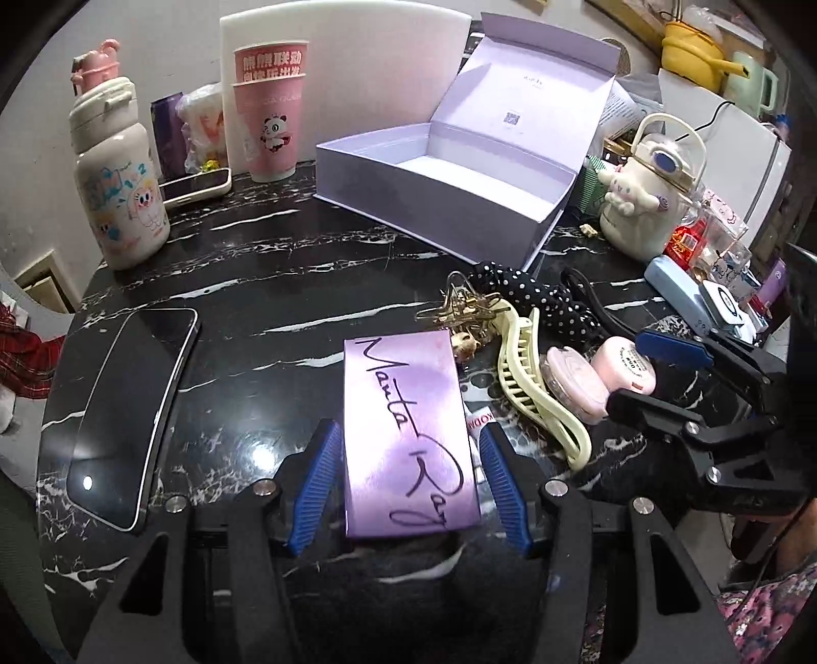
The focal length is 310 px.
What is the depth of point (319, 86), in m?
0.287
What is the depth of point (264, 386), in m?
0.155
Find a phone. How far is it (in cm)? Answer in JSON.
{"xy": [214, 183], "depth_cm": 28.1}
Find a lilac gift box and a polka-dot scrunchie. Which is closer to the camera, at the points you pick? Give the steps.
Lilac gift box: pixel (409, 471), depth ~ 10.9 cm
Polka-dot scrunchie: pixel (566, 316), depth ~ 19.2 cm
Compare the depths: 10.9 < 19.2
Closer: lilac gift box
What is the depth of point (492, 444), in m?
0.100
